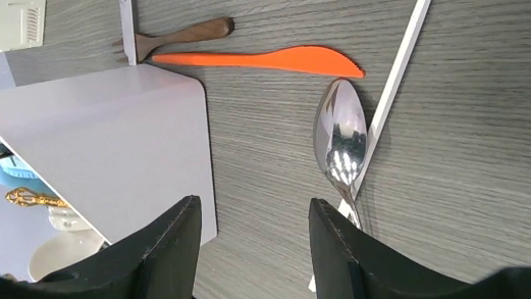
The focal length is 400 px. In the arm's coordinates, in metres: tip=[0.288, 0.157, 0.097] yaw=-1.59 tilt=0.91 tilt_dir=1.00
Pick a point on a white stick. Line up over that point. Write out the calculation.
White stick: pixel (420, 9)
Going straight down, the gripper lands at: (365, 148)
Gap right in the picture: about 0.015 m
Gap up in the picture: about 0.064 m
Picture right, in the arm's axes = (cos(yaw), sin(yaw)) = (cos(-1.59), sin(-1.59)) = (-0.019, -1.000)
Picture up, in the arm's axes = (-sin(yaw), cos(yaw)) = (1.000, -0.019)
Move = gap right * picture right + gap up * picture up = 0.015 * (-0.019, -1.000) + 0.064 * (1.000, -0.019) = (0.064, -0.016) m
Target = tip + move = (0.288, 0.157) + (0.064, -0.016) = (0.352, 0.141) m
Distance to move = sqrt(0.064^2 + (-0.016)^2) = 0.066 m
Lined up to begin with (within 0.02 m)? 0.066 >= 0.02, so no
